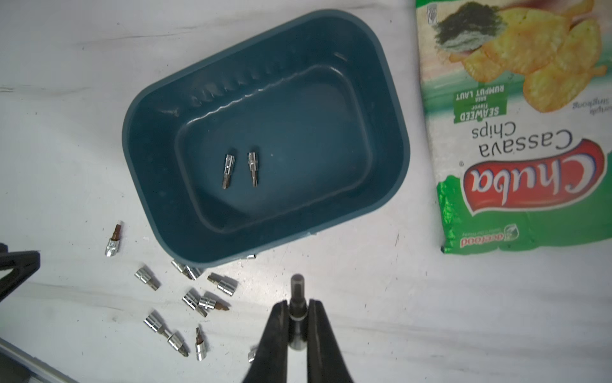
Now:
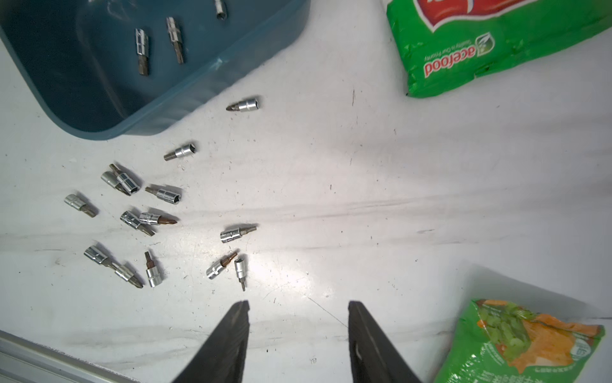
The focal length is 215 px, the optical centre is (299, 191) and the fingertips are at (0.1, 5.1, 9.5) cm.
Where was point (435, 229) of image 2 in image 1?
[446, 356]
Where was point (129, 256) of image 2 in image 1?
[180, 327]
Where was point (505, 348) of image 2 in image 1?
out of view
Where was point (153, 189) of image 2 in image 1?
[214, 279]
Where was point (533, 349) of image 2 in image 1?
out of view
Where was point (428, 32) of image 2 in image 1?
[469, 214]
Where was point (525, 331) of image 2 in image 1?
out of view
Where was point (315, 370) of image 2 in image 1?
out of view
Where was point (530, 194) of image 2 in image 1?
[529, 345]
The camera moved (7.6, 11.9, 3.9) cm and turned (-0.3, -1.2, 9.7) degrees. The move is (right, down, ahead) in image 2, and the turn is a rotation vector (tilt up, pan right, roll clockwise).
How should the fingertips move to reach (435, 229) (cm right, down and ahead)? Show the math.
Match in image 1: (446, 356)
Lens distortion: small, but non-square pixels can throw off triangulation
Estimated depth ≈ 22.2 cm
Right of the camera ≈ 14.2 cm
Down from the camera ≈ 3.7 cm
Offset = (right, down, depth) − fingertips = (14.2, 3.7, 22.2) − (0.1, 5.1, 9.5) = (14.1, -1.4, 12.7) cm
Between the fingers? no
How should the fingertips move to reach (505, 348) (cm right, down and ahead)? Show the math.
Match in image 1: out of view, so can't triangulate
Estimated depth ≈ 19.4 cm
Right of the camera ≈ 18.7 cm
Down from the camera ≈ 13.3 cm
Offset = (right, down, depth) − fingertips = (18.7, 13.3, 19.4) − (0.1, 5.1, 9.5) = (18.6, 8.2, 9.9) cm
Between the fingers? no
